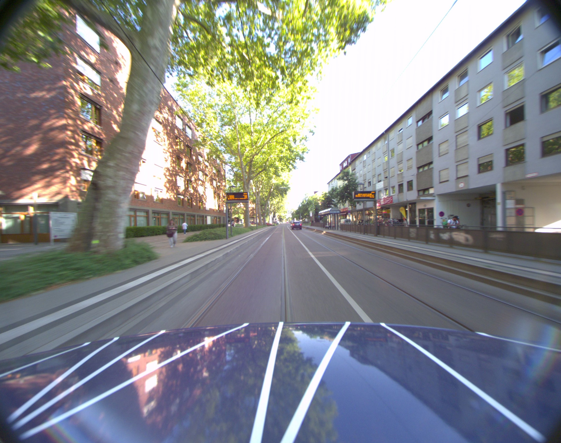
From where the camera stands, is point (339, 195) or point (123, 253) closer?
point (123, 253)

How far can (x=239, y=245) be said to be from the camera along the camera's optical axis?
11596 millimetres

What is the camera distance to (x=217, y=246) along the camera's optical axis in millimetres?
11581

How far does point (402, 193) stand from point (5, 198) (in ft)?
129

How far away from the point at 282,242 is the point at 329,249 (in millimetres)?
4908

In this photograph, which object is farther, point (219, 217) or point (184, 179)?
point (219, 217)

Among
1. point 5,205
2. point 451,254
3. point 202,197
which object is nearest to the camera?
point 451,254

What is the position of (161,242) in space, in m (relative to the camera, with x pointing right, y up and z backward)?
(-10.01, -1.58, -16.37)

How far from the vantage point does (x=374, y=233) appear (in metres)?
15.9

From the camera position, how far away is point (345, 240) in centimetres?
1466

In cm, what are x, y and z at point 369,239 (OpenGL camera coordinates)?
(606, -109, -1362)

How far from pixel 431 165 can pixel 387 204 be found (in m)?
7.49

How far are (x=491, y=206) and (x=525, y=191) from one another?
736 centimetres

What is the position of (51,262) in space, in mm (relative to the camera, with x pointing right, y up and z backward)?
(-5310, -896, -4539)

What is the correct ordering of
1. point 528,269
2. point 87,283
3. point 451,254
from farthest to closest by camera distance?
1. point 451,254
2. point 528,269
3. point 87,283

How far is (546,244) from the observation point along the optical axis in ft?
17.8

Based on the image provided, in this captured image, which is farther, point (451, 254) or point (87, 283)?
point (451, 254)

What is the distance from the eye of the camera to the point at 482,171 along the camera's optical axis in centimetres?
1657

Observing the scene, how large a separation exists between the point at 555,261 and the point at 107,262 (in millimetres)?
11910

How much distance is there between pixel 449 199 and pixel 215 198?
4368cm

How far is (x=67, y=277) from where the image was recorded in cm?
444

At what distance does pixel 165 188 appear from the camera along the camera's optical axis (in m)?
27.6

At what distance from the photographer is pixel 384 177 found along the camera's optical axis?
31784 millimetres
